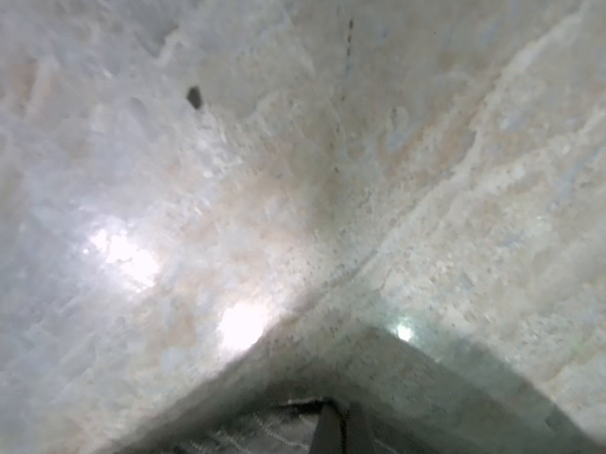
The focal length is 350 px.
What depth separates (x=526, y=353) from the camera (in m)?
0.124

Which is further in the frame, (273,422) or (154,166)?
(273,422)

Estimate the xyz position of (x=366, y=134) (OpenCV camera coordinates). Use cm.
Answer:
(1.6, -2.1, 8.5)

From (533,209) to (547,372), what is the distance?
0.073m

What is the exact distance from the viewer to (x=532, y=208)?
0.096m

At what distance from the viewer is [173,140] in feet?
0.278

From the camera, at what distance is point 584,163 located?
0.090 meters

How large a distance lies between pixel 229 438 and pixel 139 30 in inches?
4.74

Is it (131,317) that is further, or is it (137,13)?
(131,317)

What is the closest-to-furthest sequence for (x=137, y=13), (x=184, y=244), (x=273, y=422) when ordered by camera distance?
(x=137, y=13) → (x=184, y=244) → (x=273, y=422)

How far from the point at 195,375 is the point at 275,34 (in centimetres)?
9.9

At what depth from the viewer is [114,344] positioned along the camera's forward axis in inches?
4.41

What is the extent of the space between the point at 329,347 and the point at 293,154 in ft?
0.207

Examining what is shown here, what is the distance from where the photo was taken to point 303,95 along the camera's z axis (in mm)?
81

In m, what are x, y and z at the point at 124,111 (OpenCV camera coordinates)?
(-0.039, -0.024, 0.081)

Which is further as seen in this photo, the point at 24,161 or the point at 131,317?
the point at 131,317

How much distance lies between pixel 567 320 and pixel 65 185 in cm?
15.9

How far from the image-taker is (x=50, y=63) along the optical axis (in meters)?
0.077

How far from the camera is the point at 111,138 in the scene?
0.276ft

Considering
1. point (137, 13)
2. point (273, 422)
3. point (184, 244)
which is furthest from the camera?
point (273, 422)

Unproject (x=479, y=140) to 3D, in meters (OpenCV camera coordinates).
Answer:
(0.046, -0.021, 0.086)

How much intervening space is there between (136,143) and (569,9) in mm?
104

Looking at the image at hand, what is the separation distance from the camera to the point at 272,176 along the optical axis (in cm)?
8.9
